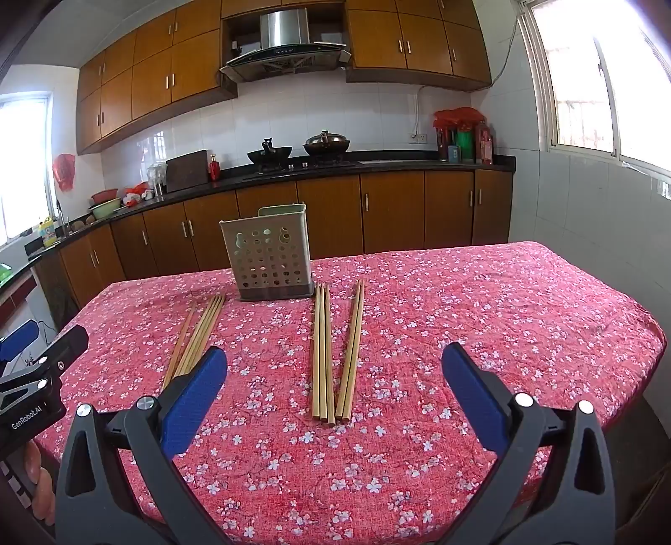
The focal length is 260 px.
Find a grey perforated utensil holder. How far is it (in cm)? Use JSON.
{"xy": [269, 250], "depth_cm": 37.5}
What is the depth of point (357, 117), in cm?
173.8
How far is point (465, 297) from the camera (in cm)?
36.8
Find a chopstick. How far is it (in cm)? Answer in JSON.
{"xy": [187, 320], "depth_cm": 35.9}
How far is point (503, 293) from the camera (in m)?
0.362
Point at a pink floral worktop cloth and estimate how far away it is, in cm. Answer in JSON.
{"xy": [276, 476], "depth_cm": 15.5}
